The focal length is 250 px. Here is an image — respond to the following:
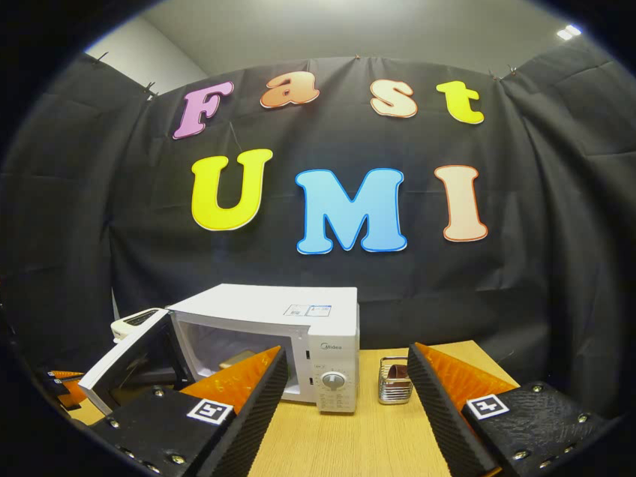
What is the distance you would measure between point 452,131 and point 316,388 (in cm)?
100.3

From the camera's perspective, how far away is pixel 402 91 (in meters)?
0.767

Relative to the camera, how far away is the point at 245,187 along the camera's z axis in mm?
783

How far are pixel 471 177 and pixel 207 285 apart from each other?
3.424 ft

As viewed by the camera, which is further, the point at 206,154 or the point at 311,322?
the point at 206,154

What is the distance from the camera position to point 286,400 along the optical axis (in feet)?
1.324

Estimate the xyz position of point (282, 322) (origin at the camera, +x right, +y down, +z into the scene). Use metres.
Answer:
(-0.063, 0.159, 0.377)

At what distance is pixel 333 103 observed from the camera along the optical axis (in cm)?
78.6

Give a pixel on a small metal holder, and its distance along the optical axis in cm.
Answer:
(393, 382), 38.8 cm

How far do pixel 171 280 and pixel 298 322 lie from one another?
683 millimetres

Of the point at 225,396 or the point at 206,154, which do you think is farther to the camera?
the point at 206,154

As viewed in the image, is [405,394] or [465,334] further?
[465,334]

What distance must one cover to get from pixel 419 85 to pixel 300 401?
1.278m

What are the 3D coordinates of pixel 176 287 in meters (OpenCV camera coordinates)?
(-0.551, 0.203, 0.795)

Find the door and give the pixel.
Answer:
[125, 364]

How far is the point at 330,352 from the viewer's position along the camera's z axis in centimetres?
34.7

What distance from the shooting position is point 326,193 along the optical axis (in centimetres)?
76.5

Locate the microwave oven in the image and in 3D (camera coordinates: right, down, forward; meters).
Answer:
[283, 334], at (-0.061, 0.183, 0.373)

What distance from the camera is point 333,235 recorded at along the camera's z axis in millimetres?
755

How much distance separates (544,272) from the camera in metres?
0.593
